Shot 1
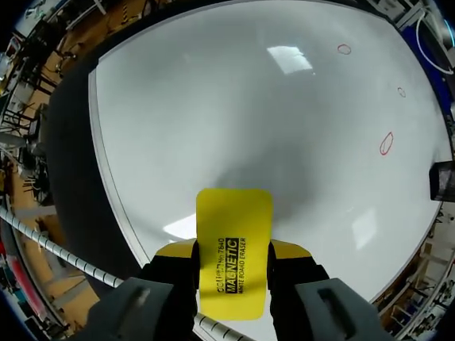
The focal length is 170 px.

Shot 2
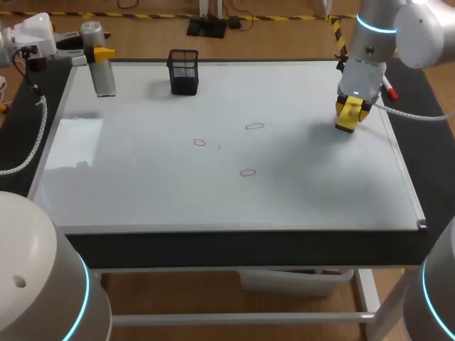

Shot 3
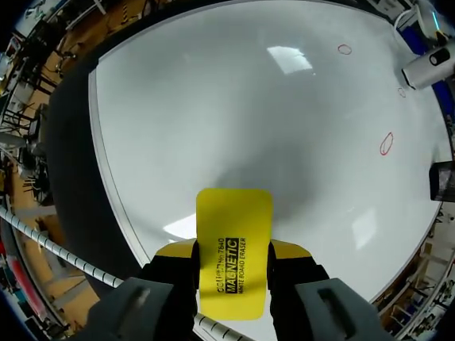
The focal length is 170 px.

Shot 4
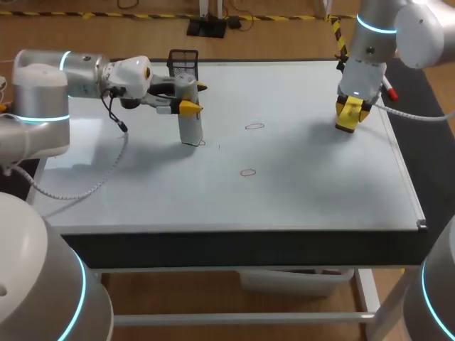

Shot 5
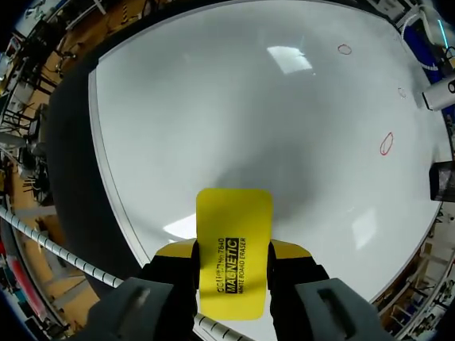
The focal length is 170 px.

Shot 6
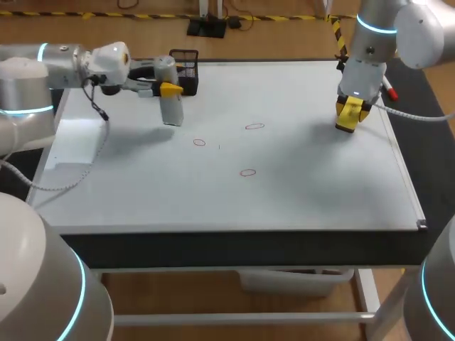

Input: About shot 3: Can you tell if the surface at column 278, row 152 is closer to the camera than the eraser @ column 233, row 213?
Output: no
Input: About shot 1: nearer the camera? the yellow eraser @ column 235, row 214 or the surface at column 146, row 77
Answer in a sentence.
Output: Depth-wise, of the yellow eraser @ column 235, row 214 and the surface at column 146, row 77, the nearer is the yellow eraser @ column 235, row 214.
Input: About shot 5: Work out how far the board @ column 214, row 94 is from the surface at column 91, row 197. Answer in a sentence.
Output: The vector from the board @ column 214, row 94 to the surface at column 91, row 197 has a length of 19.2 cm.
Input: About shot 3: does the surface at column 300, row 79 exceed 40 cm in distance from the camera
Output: no
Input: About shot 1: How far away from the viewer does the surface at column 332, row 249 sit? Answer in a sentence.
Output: The range from the camera to the surface at column 332, row 249 is 14.8 cm.
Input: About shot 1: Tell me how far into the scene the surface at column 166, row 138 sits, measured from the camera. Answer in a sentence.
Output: From where the picture was taken, the surface at column 166, row 138 is about 15.7 cm away.
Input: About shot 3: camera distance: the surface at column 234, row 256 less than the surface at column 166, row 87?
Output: yes
